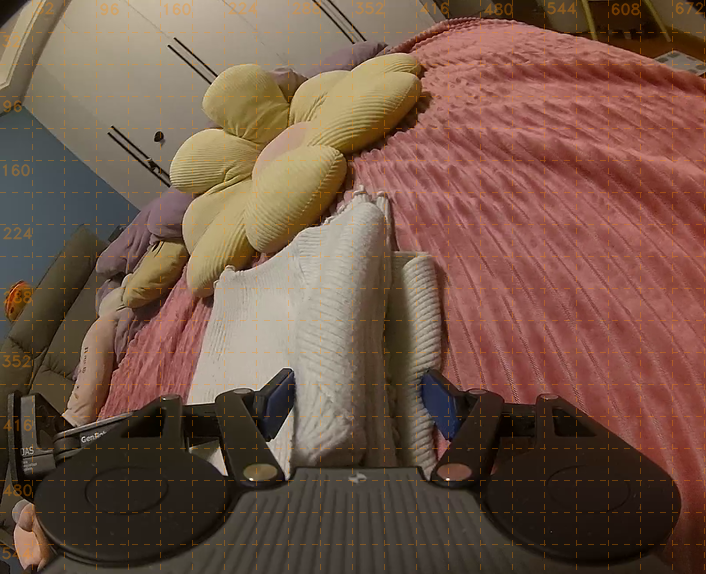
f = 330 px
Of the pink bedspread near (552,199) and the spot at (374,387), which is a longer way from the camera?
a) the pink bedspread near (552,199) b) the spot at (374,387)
a) the pink bedspread near (552,199)
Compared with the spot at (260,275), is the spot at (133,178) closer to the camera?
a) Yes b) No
b) No
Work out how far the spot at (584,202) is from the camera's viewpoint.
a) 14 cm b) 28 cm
a) 14 cm
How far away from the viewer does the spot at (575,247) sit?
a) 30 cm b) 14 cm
b) 14 cm
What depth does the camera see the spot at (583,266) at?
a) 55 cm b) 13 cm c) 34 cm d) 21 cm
b) 13 cm
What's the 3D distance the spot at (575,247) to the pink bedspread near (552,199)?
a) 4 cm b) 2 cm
a) 4 cm
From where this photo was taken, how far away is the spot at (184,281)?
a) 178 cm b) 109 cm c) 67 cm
c) 67 cm
